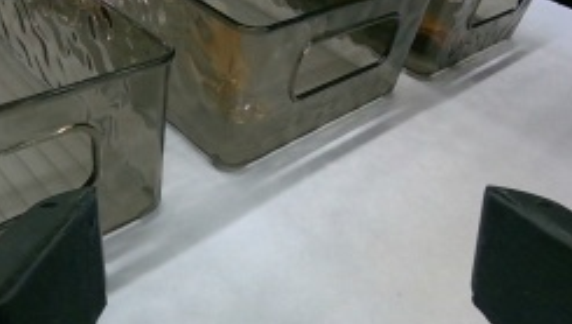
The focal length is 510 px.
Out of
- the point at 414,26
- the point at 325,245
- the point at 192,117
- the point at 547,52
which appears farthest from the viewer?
the point at 547,52

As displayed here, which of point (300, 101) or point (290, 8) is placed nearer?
point (300, 101)

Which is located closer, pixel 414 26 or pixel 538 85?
pixel 414 26

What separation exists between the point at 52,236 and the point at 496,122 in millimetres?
313

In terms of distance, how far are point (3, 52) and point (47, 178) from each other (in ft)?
0.39

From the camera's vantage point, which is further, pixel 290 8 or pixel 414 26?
pixel 290 8

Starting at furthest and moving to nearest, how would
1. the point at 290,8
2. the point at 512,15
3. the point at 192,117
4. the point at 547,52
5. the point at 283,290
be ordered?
the point at 547,52, the point at 512,15, the point at 290,8, the point at 192,117, the point at 283,290

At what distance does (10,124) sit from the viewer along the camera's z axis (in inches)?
5.47

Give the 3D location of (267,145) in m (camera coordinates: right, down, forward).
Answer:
(-0.010, -0.008, 0.256)

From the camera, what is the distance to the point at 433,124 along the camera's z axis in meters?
0.32

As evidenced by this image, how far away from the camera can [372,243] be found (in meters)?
0.23

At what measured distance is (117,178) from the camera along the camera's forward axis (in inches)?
7.40

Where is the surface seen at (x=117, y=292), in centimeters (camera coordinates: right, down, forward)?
(-6.3, 4.9, 18.5)

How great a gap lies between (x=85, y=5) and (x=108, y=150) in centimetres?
7.4

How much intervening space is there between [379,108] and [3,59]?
22.5cm

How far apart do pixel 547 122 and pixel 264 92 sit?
0.22 metres

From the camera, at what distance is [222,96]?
22.5 centimetres

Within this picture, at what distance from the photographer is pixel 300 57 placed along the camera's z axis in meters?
0.23

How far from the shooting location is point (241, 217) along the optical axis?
227 mm

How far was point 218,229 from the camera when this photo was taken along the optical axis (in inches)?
8.65

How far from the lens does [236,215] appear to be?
0.23m

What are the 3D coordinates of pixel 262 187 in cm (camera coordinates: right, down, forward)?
(-1.2, 1.3, 24.6)

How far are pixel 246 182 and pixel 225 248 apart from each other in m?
0.04
